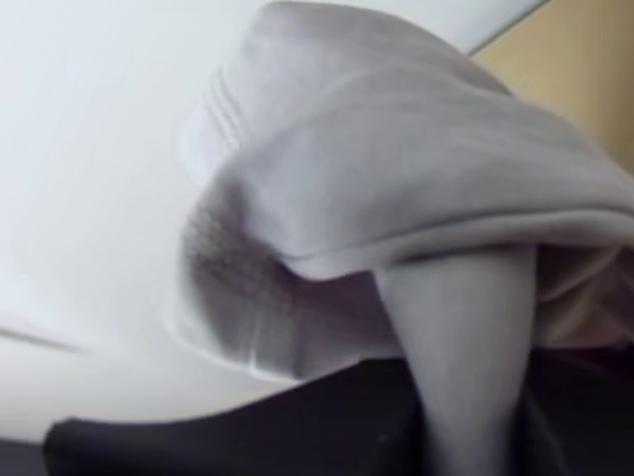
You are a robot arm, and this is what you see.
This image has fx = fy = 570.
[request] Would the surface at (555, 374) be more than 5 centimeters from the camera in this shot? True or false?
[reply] True.
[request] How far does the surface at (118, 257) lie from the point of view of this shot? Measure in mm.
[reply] It's roughly 489 millimeters from the lens.
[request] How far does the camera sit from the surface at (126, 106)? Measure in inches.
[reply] Depth: 13.7 inches.
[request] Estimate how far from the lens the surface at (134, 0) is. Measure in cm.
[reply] The depth is 28.4 centimeters.
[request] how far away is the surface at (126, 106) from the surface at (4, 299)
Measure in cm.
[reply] About 30.4 centimeters apart.
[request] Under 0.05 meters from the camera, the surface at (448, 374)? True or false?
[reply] False.
